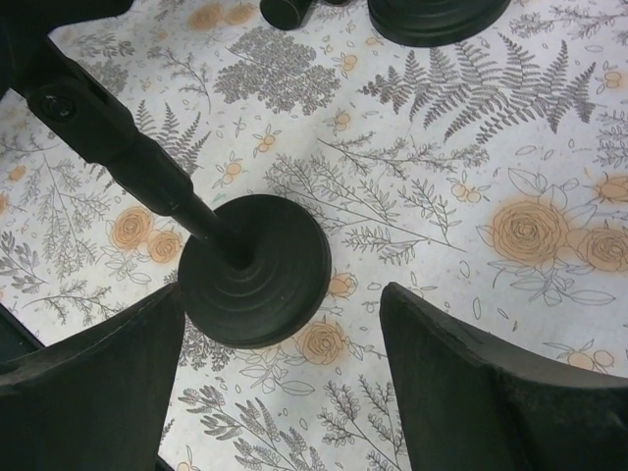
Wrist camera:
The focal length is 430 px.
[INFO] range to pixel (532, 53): 0.314 m
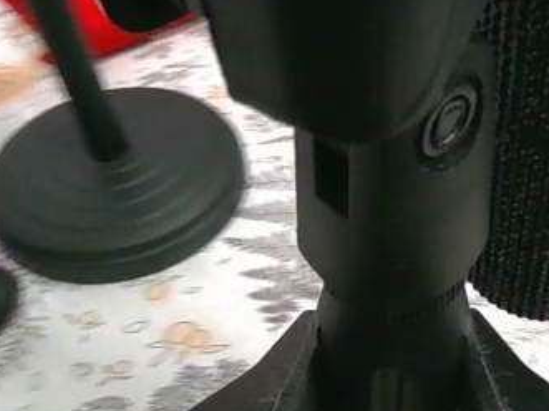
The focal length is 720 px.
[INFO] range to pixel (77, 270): 0.301 m
